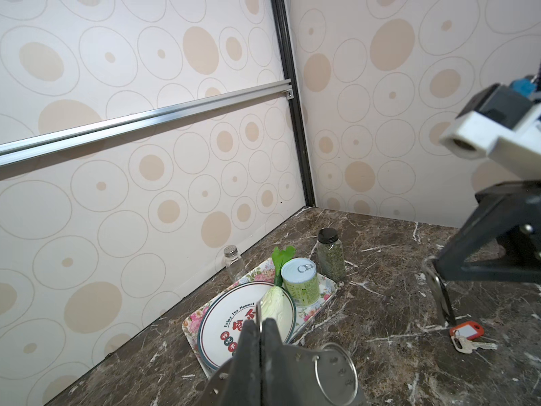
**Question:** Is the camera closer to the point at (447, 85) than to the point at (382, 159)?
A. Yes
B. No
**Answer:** A. Yes

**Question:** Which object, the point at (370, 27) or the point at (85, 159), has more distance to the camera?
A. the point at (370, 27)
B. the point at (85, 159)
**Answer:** A. the point at (370, 27)

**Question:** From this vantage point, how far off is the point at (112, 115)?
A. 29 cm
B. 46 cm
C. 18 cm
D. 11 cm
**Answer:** B. 46 cm

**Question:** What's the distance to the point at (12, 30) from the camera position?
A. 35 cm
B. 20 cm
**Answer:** A. 35 cm

